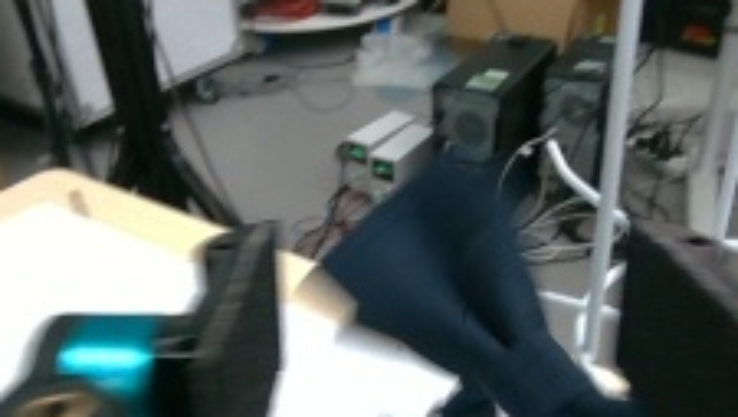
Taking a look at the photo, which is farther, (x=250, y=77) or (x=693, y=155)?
(x=250, y=77)

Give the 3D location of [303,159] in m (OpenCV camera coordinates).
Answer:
(-0.194, -0.144, 2.133)

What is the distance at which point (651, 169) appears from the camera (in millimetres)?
1948

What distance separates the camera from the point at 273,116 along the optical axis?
240.5 cm

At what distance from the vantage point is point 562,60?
5.724ft

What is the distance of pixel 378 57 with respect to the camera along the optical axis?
107.87 inches

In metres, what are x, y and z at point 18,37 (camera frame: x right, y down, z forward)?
(-1.028, -0.498, 2.119)

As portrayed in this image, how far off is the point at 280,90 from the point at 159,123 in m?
1.145

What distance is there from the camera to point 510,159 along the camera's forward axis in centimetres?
169.0

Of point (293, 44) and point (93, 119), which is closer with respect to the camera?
point (93, 119)

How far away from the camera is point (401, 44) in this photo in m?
2.782

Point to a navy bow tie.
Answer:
[503, 333]

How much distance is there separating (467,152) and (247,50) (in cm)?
148.8

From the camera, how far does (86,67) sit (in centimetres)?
205.1

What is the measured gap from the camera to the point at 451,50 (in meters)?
2.798

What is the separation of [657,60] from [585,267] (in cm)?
125.1

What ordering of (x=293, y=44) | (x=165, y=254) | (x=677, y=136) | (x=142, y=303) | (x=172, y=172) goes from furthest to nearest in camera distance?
(x=293, y=44), (x=677, y=136), (x=172, y=172), (x=165, y=254), (x=142, y=303)

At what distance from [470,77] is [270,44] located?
5.095ft
